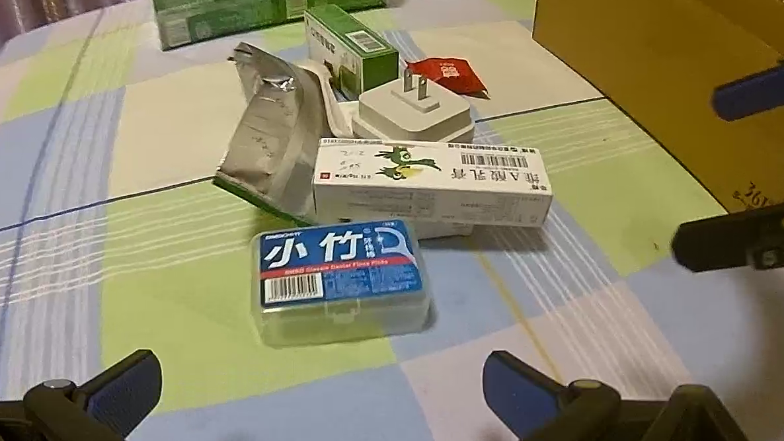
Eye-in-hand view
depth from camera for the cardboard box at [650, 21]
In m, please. around 0.297 metres
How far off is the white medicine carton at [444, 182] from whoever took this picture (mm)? around 242 millimetres
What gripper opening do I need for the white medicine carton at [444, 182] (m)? around 0.043 metres
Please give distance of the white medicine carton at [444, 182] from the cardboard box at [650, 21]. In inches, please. around 9.7 inches
